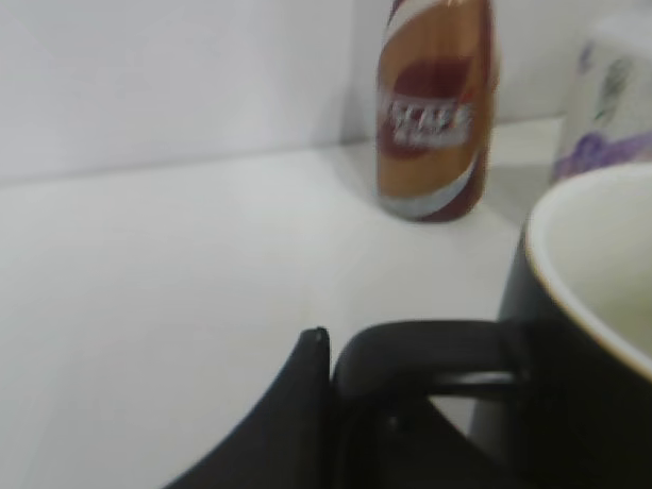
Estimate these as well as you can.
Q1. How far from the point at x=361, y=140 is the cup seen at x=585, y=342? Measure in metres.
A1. Just about 0.279 metres.

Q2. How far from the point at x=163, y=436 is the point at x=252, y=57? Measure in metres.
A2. Just about 0.211 metres.

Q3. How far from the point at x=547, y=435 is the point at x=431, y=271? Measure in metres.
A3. Just about 0.152 metres.

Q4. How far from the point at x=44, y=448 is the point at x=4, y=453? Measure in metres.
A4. Just about 0.012 metres.

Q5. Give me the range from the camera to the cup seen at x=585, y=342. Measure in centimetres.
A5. It's roughly 7.1 centimetres from the lens.

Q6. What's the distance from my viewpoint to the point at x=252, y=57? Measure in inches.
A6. The camera is 11.7 inches from the point at x=252, y=57.

